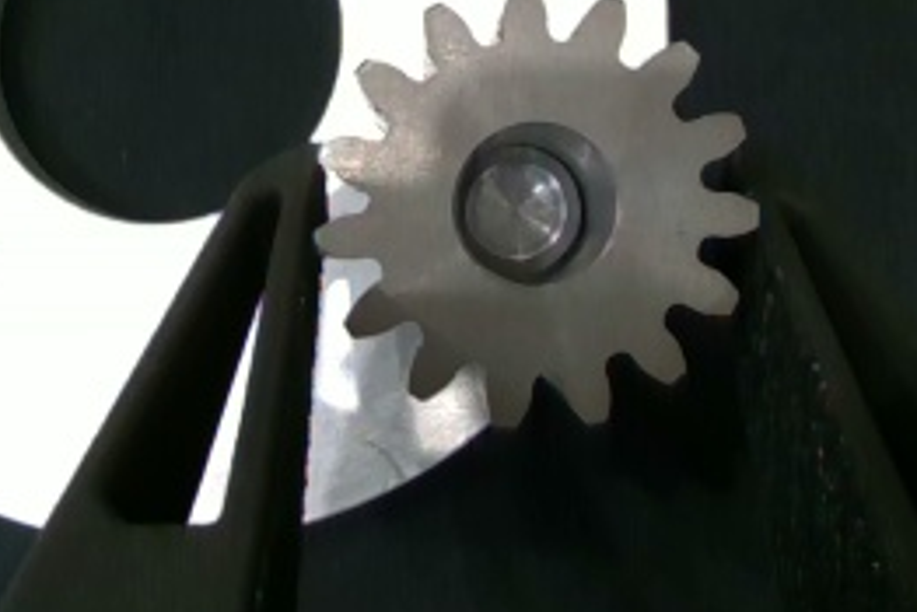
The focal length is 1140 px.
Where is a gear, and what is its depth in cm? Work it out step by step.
Pixel: (544, 211)
Opposite edges: (340, 178), (727, 237)
Size in pixels = sqrt((727 - 340)^2 + (237 - 178)^2) = 391 px
True size ≈ 3.8 cm
Distance from the camera = focal length * true size / size in pixels = 1140 * 3.8 / 391 = 11.1 cm
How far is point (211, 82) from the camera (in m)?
0.162
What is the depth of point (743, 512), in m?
0.158
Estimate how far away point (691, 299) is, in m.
0.108
